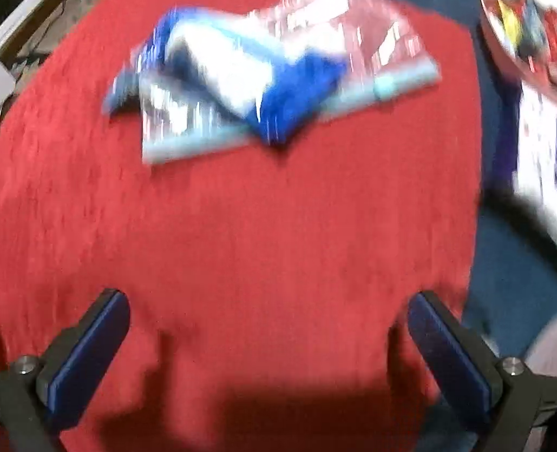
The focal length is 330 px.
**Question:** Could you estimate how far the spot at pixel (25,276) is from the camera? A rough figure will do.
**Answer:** ~160 mm

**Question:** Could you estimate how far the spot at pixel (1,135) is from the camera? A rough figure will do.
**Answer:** ~219 mm

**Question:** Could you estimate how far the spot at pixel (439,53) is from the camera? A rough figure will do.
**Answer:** ~217 mm

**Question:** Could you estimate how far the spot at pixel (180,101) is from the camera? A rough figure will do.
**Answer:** ~184 mm

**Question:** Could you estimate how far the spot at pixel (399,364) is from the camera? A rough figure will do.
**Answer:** ~145 mm

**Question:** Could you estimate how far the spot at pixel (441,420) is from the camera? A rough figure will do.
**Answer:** ~132 mm

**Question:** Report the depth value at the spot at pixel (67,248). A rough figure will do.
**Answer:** ~166 mm

